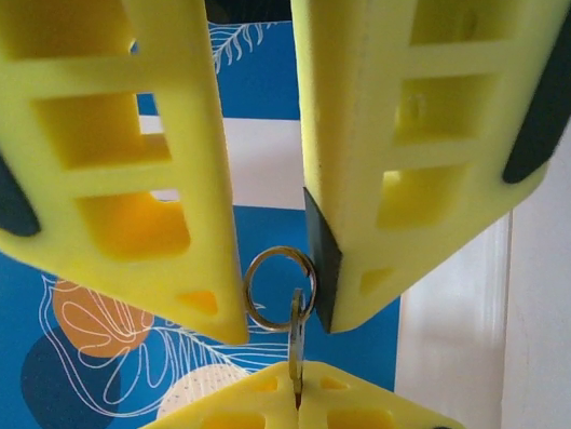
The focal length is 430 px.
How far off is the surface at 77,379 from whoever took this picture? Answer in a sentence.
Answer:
In this image, the depth of the surface at 77,379 is roughly 580 mm.
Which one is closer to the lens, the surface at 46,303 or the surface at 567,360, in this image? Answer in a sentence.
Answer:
Comparing the surface at 46,303 with the surface at 567,360, the nearer to the camera is the surface at 567,360.
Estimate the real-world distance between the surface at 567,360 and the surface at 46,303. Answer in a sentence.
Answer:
Going straight from the surface at 567,360 to the surface at 46,303 covers 627 mm.
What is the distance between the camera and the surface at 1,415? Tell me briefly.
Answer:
The camera depth at the surface at 1,415 is 587 mm.
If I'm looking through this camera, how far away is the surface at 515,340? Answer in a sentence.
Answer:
The z-distance from the camera to the surface at 515,340 is 471 mm.
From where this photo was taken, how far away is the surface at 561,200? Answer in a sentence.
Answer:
Seen from the camera, the surface at 561,200 lies at a depth of 392 mm.
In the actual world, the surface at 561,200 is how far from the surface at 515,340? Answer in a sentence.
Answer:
A string stretched from the surface at 561,200 to the surface at 515,340 would measure 175 mm.
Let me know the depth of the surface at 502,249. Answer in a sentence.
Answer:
The photo places the surface at 502,249 at a depth of 525 mm.
